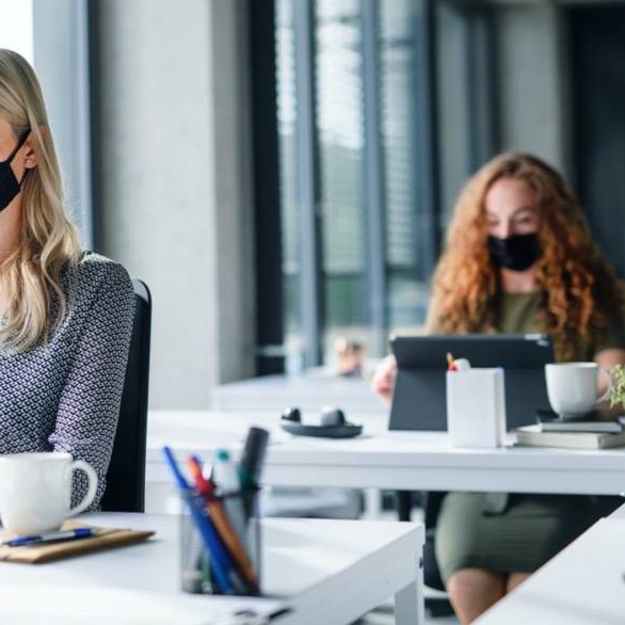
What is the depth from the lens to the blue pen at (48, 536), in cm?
160.4
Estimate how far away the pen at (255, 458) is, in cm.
134.3
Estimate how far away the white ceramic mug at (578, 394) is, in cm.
248.0
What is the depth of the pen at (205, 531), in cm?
135.4
